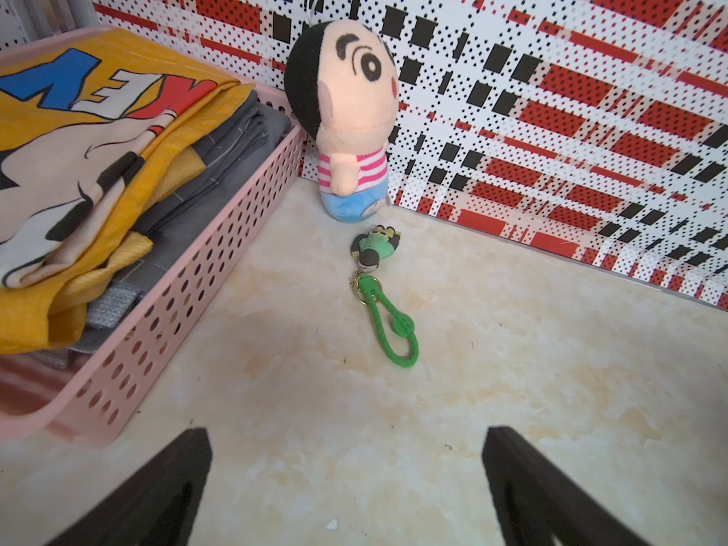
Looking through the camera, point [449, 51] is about 31.8 cm away.
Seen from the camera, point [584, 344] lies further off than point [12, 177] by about 17.1 cm.
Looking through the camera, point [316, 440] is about 21.9 cm away.
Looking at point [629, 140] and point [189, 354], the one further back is point [629, 140].
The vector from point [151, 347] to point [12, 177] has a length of 13.8 cm.
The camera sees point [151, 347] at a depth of 18.4 cm.
